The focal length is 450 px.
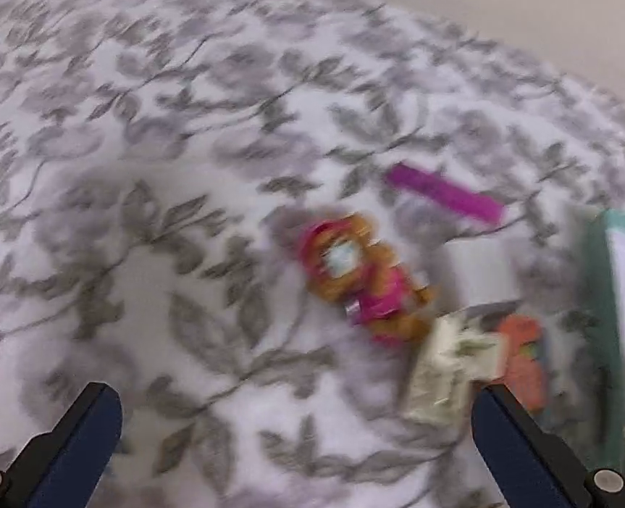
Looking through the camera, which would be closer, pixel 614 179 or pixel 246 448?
pixel 246 448

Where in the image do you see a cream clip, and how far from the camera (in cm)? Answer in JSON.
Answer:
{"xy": [448, 367], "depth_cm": 18.4}

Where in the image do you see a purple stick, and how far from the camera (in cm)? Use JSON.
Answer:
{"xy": [444, 194], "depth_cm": 28.3}

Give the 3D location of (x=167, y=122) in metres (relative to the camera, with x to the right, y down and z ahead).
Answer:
(-0.108, -0.100, 0.313)

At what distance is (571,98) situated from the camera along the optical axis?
15.09 inches

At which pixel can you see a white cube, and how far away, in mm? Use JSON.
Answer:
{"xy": [479, 269], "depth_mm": 233}

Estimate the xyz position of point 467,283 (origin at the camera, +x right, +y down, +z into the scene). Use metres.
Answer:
(0.083, 0.016, 0.228)

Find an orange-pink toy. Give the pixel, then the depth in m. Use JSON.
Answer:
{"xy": [363, 277], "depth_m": 0.219}

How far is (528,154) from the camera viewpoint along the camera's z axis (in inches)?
12.83

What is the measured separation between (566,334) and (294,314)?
17.0cm

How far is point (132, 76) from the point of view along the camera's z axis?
34.5 centimetres

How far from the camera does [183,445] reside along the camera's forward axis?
19.4 cm

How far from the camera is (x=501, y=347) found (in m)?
0.186

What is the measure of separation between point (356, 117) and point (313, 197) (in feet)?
0.291

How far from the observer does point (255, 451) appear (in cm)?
19.6

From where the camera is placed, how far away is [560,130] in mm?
350

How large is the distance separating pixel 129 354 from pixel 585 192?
0.347m

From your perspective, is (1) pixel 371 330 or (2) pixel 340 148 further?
(2) pixel 340 148

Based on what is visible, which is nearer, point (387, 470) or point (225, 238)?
point (387, 470)

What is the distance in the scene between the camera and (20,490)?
0.062 m

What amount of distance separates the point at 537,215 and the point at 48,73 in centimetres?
44.3
